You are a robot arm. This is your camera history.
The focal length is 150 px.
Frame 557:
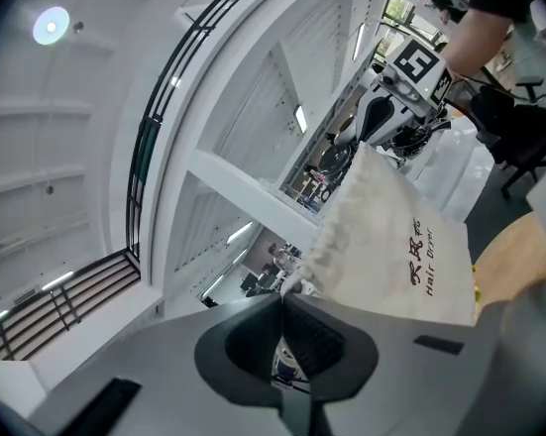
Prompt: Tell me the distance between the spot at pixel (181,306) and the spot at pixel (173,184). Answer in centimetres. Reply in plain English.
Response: Estimated: 332 cm.

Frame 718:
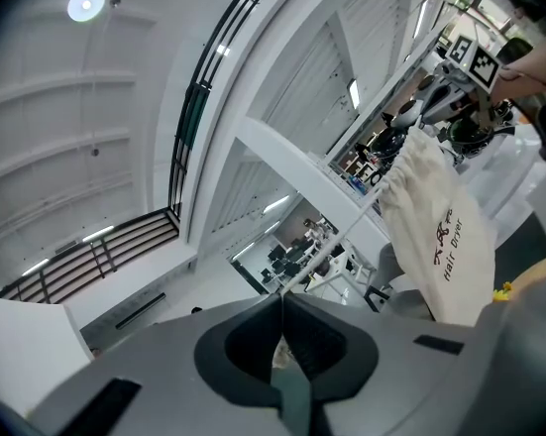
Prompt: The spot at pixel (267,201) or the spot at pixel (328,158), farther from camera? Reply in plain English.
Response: That would be the spot at pixel (267,201).

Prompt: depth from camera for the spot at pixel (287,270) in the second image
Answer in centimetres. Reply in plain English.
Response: The depth is 433 cm.

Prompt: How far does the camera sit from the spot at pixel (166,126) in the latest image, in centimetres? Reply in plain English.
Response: Around 268 cm.

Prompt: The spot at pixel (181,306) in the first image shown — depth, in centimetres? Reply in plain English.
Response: Somewhere near 309 cm.

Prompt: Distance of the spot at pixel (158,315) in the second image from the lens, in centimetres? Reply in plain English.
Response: Roughly 231 cm.

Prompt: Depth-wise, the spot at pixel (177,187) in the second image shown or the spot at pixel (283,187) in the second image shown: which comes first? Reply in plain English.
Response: It's the spot at pixel (177,187) in the second image shown.

